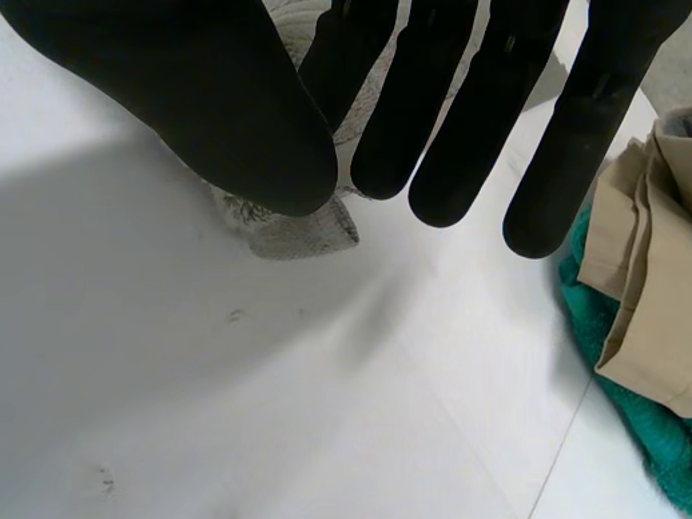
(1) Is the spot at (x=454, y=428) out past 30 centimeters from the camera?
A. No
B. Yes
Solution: A.
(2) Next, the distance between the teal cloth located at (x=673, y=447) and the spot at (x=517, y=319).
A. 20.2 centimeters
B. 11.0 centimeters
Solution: B.
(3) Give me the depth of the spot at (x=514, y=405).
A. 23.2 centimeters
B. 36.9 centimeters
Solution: A.
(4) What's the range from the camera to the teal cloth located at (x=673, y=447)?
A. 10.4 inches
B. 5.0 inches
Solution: A.
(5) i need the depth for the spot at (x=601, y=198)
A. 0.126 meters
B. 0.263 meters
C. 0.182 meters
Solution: B.
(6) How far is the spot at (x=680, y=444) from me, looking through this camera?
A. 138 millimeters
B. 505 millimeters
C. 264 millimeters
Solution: C.
